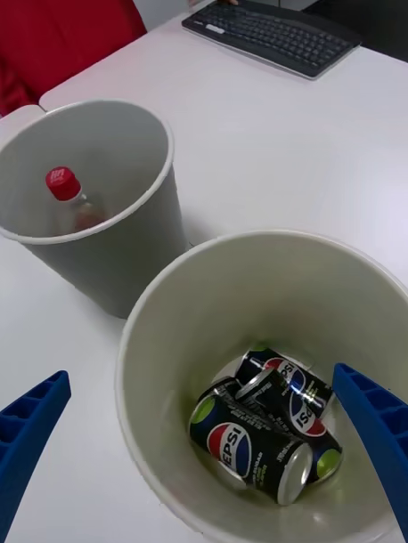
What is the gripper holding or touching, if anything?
Nothing that can be seen.
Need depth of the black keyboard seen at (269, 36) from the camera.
~32.7 inches.
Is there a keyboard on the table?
Yes, there is a keyboard on the table.
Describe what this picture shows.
Two light-coloured bins stand on a white table, one with a red-capped bottle inside and the other with dark Pepsi cans, with a black keyboard behind them and blue gripper fingers at the edges.
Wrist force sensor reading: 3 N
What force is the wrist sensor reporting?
The wrist force sensor reports 3 N.
